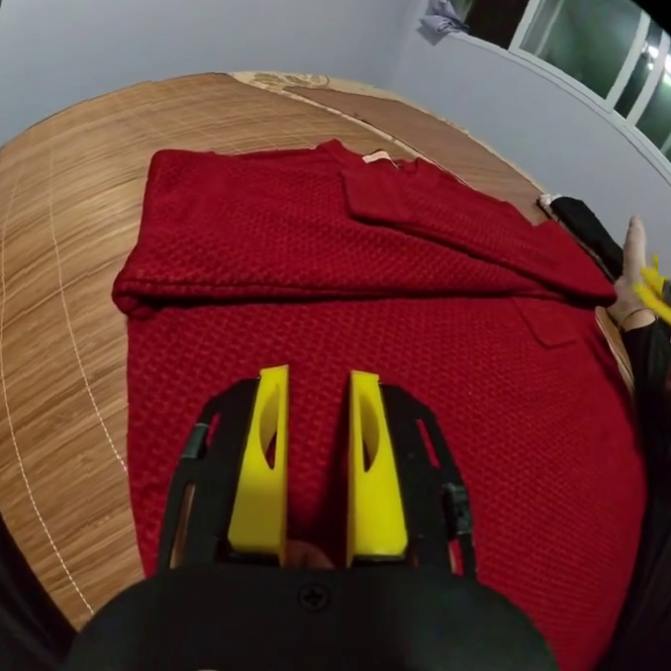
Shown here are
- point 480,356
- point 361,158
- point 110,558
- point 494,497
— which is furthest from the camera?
point 361,158

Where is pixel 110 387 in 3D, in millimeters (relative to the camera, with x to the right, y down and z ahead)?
(-159, 31, 153)

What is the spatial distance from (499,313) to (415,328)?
5.49 inches

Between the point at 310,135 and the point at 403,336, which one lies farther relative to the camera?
the point at 310,135

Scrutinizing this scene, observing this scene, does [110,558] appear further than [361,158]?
No

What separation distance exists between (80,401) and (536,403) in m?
0.406

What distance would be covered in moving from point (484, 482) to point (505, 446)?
0.043 m

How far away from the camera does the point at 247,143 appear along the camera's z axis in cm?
38.4

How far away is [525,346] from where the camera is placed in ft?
0.915

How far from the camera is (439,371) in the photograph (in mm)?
216

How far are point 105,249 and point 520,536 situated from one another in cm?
45.5

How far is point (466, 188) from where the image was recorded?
0.443 metres

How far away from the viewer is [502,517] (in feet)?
0.531

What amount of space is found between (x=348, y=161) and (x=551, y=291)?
1.158 feet

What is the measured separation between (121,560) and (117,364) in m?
0.137

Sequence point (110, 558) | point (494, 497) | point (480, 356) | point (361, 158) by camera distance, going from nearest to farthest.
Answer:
point (110, 558) → point (494, 497) → point (480, 356) → point (361, 158)

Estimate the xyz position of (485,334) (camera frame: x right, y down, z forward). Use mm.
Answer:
(154, -6, 264)

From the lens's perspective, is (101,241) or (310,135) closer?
(101,241)

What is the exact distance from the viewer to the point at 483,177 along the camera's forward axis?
0.614 meters

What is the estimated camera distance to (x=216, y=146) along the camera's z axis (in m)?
0.362

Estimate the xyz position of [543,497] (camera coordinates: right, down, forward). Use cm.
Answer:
(19.5, 13.6, 18.2)

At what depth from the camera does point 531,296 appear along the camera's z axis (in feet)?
1.095

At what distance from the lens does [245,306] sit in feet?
0.632
